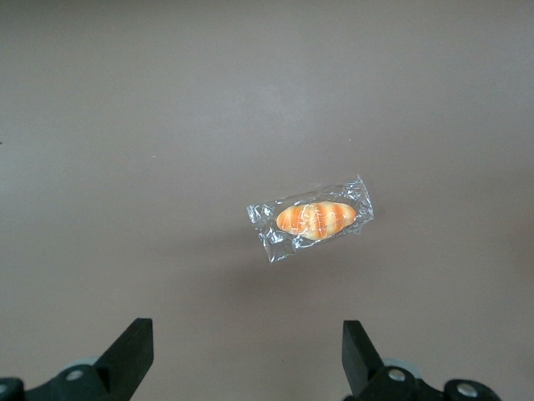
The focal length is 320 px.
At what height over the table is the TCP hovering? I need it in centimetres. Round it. 41
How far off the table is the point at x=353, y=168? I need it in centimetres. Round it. 0
